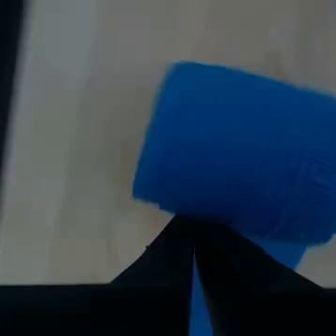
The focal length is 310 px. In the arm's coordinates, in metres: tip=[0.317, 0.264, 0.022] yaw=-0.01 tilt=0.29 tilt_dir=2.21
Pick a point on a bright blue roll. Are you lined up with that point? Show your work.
Bright blue roll: pixel (258, 150)
Spot straight below the gripper: (201, 207)
Error right in the picture ≈ 0.019 m
Error up in the picture ≈ 0.026 m
Picture right, in the arm's axes = (cos(yaw), sin(yaw)) = (cos(-0.01), sin(-0.01)) = (1.000, -0.010)
Picture up, in the arm's axes = (-sin(yaw), cos(yaw)) = (0.010, 1.000)
Move = error right · picture right + error up · picture up = 0.019 · (1.000, -0.010) + 0.026 · (0.010, 1.000) = (0.019, 0.026) m
New position = tip + move = (0.317, 0.264) + (0.019, 0.026) = (0.336, 0.290) m
Length of the move = √(0.019² + 0.026²) = 0.032 m
Lined up (within 0.02 m)? 0.032 ≥ 0.02, so no
